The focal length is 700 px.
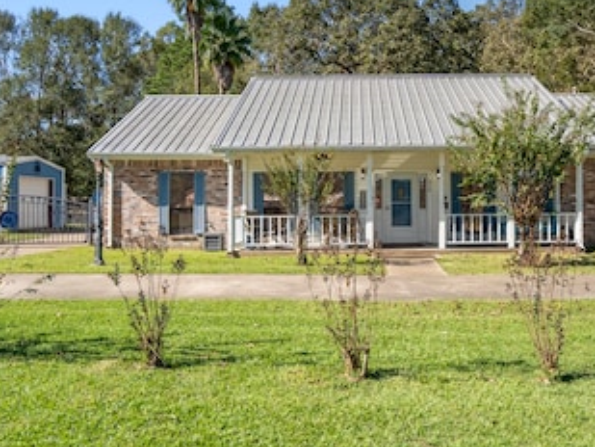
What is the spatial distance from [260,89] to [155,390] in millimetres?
15752

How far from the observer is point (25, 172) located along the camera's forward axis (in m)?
28.6

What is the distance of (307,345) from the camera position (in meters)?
6.97

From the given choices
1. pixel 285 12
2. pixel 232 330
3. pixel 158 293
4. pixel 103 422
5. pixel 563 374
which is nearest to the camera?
pixel 103 422

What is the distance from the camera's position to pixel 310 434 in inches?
179

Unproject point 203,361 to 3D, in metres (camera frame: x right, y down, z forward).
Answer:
(-0.83, 1.22, 6.48)

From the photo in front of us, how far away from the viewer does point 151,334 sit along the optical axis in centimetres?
634

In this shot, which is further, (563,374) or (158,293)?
(158,293)

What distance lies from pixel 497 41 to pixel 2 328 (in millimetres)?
28150

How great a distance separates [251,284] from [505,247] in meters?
7.73

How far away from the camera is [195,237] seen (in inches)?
736

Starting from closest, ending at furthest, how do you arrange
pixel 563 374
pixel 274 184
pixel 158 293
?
pixel 563 374 → pixel 158 293 → pixel 274 184

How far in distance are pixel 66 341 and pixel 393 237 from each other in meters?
12.2

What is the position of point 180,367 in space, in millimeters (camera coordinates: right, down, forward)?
(-997, 1228, 6286)

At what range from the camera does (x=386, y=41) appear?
34038 mm

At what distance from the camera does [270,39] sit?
122 feet

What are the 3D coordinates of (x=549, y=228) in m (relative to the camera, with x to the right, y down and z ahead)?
(6.03, 0.11, 16.28)

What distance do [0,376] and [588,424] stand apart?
459cm

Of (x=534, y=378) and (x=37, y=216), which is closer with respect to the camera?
(x=534, y=378)

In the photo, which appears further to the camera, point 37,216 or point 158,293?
point 37,216

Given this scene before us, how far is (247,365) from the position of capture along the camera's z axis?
6.30 metres

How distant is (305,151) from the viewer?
53.2ft

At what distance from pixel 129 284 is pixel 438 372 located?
6.96m
